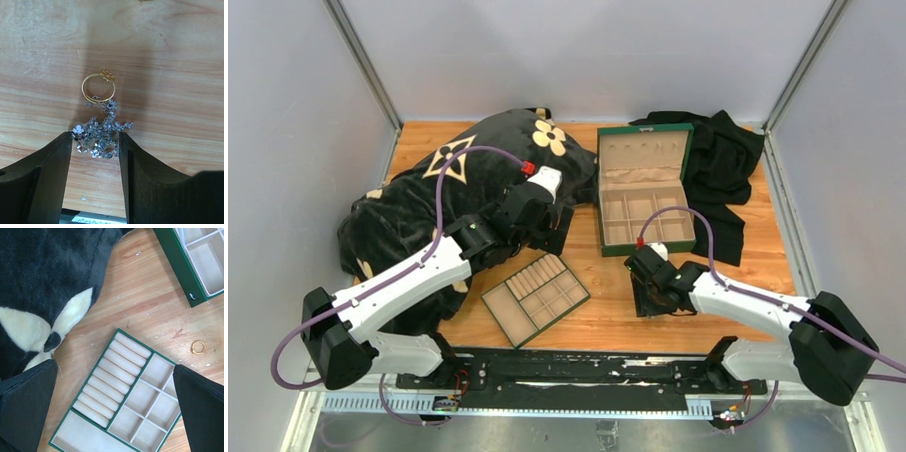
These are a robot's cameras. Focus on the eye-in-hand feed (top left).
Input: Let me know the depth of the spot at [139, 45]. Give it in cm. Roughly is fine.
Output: approx. 12 cm
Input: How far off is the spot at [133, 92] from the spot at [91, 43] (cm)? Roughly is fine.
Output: approx. 4 cm
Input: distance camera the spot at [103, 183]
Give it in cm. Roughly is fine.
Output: approx. 18 cm
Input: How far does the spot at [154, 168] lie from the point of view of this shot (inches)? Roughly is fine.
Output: approx. 3 in
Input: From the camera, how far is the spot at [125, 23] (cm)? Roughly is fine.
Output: approx. 11 cm
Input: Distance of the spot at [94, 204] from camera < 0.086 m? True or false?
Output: false
